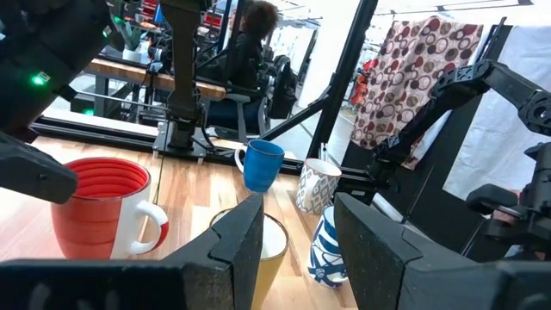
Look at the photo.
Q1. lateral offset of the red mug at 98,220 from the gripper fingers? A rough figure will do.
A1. Left by 176 mm.

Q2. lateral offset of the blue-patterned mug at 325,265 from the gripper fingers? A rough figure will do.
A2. Right by 61 mm.

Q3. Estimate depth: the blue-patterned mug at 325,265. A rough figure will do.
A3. 416 mm.

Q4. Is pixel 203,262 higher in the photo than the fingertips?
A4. No.

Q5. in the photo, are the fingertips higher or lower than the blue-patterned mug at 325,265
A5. Higher.

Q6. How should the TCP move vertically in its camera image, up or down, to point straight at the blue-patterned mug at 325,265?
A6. Down.

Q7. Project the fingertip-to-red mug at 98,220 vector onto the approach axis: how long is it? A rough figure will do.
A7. 123 mm.

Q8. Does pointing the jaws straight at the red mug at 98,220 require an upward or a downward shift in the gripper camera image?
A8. Down.

